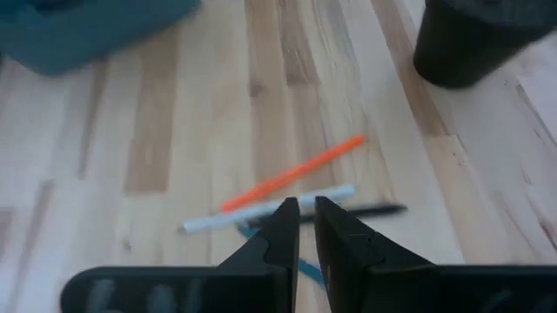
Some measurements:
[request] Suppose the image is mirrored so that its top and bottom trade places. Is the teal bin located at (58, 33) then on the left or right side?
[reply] left
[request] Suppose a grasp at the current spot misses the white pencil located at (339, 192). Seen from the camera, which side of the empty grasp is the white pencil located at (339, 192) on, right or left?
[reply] right
